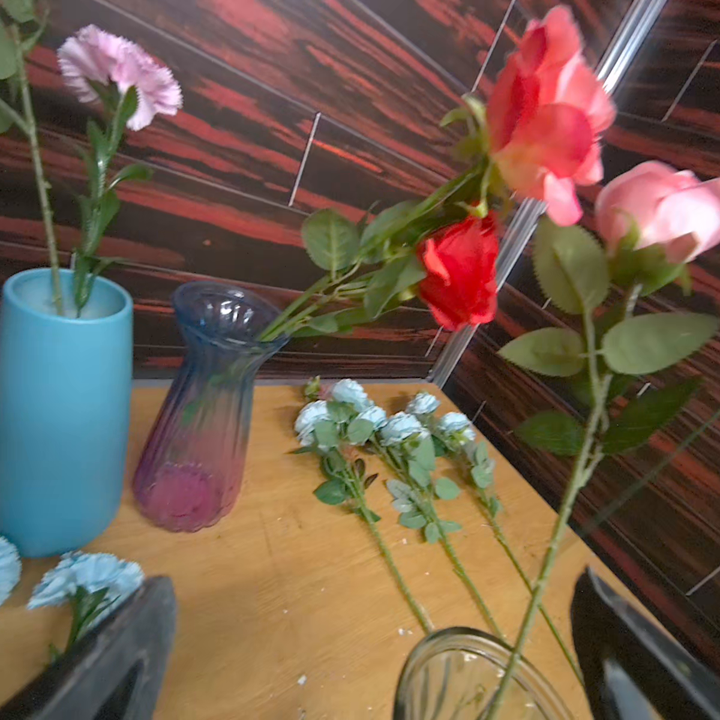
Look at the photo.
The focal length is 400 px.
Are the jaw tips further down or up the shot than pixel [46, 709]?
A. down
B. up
B
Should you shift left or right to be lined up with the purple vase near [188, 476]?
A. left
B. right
A
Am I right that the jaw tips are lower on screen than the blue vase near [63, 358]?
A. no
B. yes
B
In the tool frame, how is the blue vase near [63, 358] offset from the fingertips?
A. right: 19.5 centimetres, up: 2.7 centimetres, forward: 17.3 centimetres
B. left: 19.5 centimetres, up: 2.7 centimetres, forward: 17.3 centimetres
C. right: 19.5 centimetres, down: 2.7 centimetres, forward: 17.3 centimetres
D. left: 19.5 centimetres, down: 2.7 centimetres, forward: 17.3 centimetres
D
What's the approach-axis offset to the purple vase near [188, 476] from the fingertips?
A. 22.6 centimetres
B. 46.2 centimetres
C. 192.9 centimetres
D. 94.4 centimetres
A
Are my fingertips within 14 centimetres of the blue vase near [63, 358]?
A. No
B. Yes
A
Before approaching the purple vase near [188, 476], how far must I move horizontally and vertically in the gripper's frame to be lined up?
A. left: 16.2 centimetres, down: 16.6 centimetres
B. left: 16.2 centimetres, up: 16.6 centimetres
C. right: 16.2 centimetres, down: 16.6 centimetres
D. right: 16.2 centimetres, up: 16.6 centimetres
A
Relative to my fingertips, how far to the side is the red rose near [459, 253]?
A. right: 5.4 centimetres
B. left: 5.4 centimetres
A
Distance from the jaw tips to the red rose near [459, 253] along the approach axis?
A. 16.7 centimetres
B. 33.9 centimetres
A
